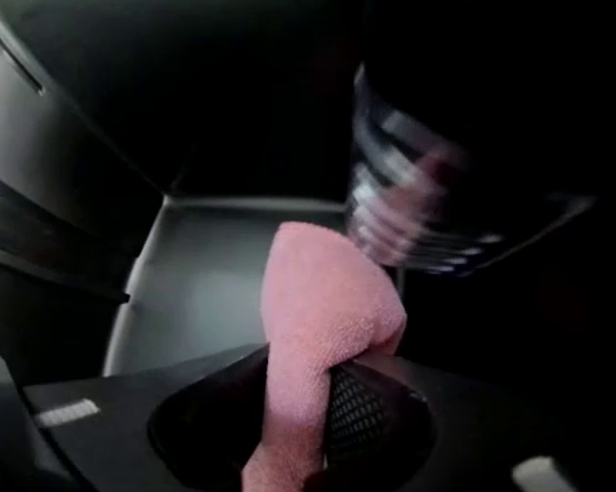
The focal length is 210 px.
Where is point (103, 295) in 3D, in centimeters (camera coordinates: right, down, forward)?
(-22.2, 5.7, 17.5)

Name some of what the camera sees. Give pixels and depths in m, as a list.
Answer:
- pink cloth (312,347): 0.078 m

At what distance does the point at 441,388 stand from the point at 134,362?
27.0cm

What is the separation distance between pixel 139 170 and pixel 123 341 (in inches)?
7.83

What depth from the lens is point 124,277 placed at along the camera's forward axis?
201mm

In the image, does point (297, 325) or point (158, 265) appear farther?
point (158, 265)

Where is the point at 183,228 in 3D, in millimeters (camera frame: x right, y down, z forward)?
(-147, -20, 229)

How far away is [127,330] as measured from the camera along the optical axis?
0.188 m

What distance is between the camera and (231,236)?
0.219 metres

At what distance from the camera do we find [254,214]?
0.734ft

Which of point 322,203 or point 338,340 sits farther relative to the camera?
point 322,203

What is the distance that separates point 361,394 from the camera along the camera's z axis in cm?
6.9

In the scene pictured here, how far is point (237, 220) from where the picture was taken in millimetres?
224

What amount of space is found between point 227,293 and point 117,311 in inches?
5.62

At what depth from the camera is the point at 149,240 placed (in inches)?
9.02

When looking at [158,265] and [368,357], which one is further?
[158,265]

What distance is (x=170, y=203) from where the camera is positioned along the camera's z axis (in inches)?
9.64

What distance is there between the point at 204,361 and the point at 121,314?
217mm
